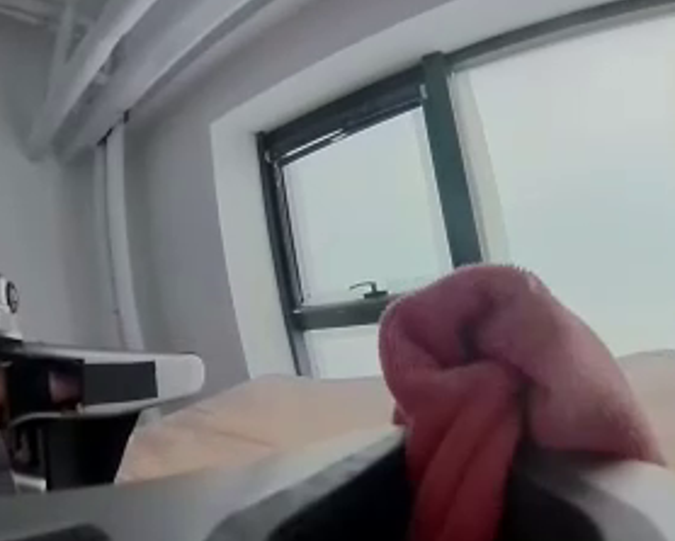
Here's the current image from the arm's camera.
> Range to point [513, 3], in cm? Leave out the unit.
85.9
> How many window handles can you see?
Just one.
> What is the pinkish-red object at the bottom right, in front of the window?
A bunched-up cloth.
> Can you tell how far point [384, 98] is from the camera, in cm? Leave out the unit.
134.9
> Depth-wise, which is further back, point [207, 35] or the cloth at [484, 379]?
point [207, 35]
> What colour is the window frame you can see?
The window frame is dark grey.
